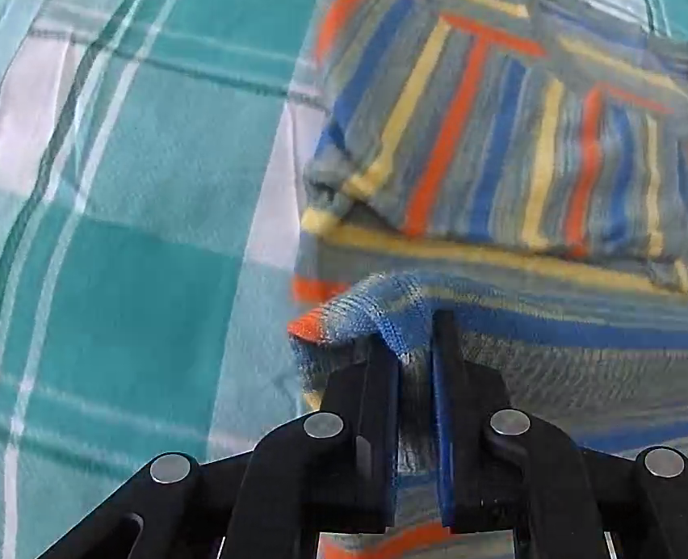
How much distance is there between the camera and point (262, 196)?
201 mm

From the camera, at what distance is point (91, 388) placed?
16.5 centimetres

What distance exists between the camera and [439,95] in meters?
0.23

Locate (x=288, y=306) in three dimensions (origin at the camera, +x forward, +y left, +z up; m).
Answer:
(0.195, 0.022, -0.011)

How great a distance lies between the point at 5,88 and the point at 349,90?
0.539ft

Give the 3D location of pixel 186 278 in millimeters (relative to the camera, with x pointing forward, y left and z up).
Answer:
(187, 61, -1)

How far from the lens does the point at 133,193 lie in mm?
187

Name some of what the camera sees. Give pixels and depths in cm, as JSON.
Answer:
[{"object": "striped sweater", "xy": [562, 145], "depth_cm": 23.9}, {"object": "plaid bedspread", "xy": [37, 113], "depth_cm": 18.0}]

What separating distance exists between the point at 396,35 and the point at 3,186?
20.1cm

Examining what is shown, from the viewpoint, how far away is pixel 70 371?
6.49 inches

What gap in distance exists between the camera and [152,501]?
0.07 metres

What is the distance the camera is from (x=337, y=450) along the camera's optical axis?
0.244 feet

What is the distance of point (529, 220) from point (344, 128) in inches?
3.79

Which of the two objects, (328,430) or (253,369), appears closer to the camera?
(328,430)

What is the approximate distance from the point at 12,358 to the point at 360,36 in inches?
8.42

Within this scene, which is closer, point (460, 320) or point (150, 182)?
point (460, 320)

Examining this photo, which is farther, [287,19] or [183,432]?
[287,19]

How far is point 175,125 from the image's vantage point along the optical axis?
19.6 centimetres
